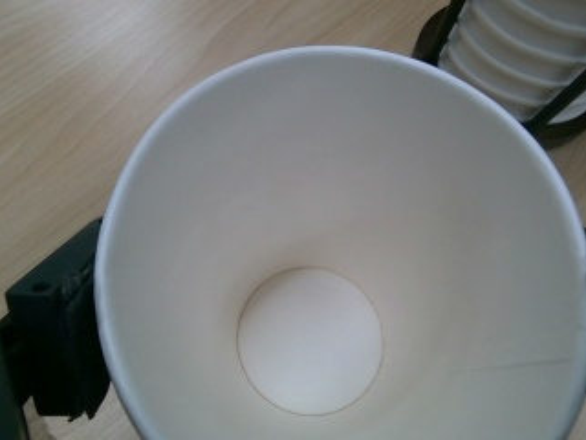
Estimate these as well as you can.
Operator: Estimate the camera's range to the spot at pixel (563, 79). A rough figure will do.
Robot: 18 cm
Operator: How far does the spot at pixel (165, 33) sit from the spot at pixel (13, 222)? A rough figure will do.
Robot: 14 cm
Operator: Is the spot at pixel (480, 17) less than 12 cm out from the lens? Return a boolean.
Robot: false
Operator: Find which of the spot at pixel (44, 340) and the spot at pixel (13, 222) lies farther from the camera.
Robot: the spot at pixel (13, 222)
